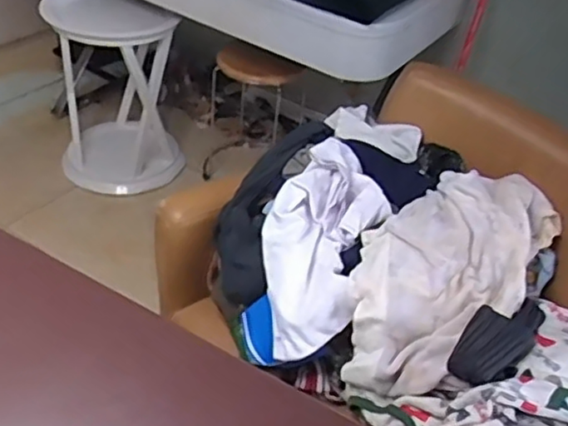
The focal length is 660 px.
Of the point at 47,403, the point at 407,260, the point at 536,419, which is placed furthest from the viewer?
the point at 407,260

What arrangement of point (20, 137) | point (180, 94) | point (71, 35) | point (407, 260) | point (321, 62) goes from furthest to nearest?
point (180, 94) → point (20, 137) → point (71, 35) → point (321, 62) → point (407, 260)

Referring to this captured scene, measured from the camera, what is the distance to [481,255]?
97.0 cm

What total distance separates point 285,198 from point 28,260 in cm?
37.9

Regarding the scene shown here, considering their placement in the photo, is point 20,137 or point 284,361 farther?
point 20,137

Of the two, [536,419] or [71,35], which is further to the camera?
[71,35]

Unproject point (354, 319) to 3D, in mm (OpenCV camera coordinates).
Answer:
(102, 154, 945)

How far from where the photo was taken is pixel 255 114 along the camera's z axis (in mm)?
2523

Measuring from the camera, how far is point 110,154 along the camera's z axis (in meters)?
2.096

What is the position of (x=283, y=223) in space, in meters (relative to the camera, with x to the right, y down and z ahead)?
(-0.001, 0.016, 0.997)

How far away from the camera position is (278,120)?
7.600 ft

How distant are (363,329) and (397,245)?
13.2cm

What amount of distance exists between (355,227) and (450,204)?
14.8cm

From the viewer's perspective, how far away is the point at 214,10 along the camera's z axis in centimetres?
173.8

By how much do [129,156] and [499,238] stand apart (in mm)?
1406

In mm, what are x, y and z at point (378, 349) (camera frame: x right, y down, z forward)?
(134, 192, 922)

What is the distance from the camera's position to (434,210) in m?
0.995

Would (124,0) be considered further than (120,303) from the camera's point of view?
Yes

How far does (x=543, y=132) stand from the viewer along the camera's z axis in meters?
1.062

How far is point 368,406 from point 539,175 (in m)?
0.468

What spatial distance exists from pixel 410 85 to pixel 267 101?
1.292 metres

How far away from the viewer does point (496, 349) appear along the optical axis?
86.5 centimetres

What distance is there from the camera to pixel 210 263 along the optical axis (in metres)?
1.135
